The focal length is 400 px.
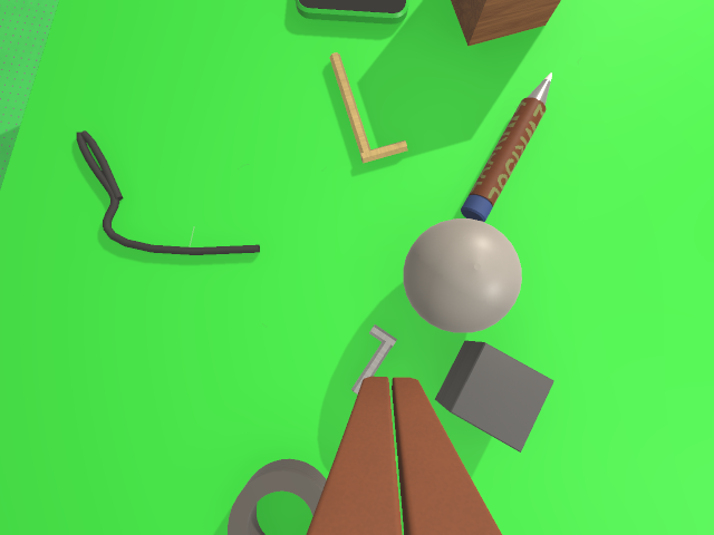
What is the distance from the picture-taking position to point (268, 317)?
226mm

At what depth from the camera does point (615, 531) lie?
0.690ft

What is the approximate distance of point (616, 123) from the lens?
9.67 inches

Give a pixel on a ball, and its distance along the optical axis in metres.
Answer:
(462, 275), 0.174 metres

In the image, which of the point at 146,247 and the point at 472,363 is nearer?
the point at 472,363

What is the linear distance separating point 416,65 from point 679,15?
0.17m

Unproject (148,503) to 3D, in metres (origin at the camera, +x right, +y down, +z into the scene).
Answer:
(-0.108, 0.123, 0.211)

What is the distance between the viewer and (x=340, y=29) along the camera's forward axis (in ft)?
0.83

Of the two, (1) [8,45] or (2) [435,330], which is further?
(1) [8,45]

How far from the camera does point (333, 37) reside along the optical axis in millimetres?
254

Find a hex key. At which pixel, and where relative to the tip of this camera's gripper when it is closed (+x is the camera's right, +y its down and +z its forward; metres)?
(377, 356), offset (0.002, 0.016, 0.106)

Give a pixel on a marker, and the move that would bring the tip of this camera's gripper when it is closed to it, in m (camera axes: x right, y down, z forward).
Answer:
(507, 154), offset (0.075, -0.095, 0.114)

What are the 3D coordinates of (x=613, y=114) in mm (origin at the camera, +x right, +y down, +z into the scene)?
(156, -93, 247)

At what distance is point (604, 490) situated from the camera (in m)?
0.21

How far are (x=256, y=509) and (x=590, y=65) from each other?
1.059 ft

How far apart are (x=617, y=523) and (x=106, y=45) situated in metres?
0.40

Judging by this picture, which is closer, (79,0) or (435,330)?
(435,330)

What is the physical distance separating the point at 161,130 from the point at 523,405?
24.9 cm

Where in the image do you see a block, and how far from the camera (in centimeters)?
(494, 392), 18.6 centimeters

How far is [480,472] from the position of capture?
0.703 ft

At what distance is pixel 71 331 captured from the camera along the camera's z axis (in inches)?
8.83
